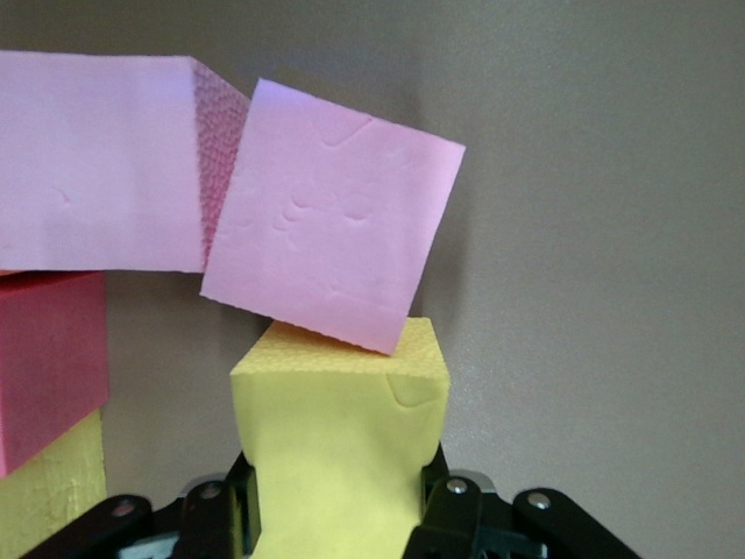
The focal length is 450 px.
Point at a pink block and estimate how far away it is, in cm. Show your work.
Pixel: (340, 191)
Opposite edges: (293, 322), (362, 113)
Span in the image = √((362 - 293)² + (322 - 113)²) = 220 px
Real span ≈ 6.1 cm
Distance from the camera = focal length · real span / span in the image = 450 · 6.1 / 220 = 12.5 cm
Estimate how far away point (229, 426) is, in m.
0.20
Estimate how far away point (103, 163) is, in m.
0.12
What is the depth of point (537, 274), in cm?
18.7
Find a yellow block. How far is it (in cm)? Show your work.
Pixel: (340, 419)
Opposite edges: (243, 443), (439, 438)
Span in the image = √((439 - 243)² + (443 - 438)²) = 196 px
Real span ≈ 5.5 cm
Distance from the camera = focal length · real span / span in the image = 450 · 5.5 / 196 = 12.6 cm
